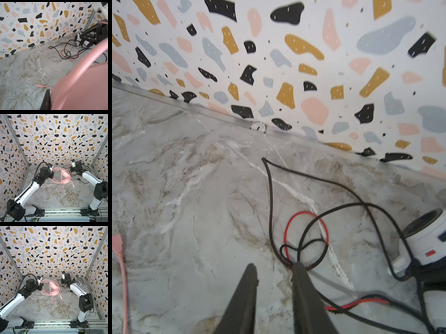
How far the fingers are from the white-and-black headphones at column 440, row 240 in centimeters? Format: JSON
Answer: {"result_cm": 23.6}
